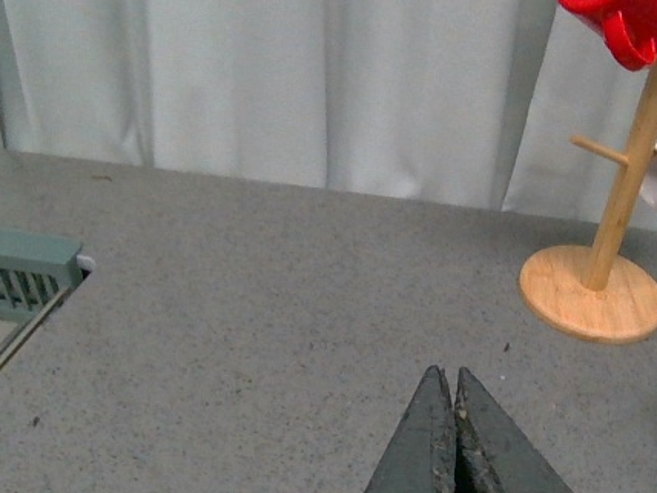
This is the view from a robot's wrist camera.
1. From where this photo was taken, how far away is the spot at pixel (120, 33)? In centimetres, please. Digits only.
66.5
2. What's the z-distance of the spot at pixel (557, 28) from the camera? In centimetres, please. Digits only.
53.3
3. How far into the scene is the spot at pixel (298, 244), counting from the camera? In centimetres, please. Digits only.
60.2
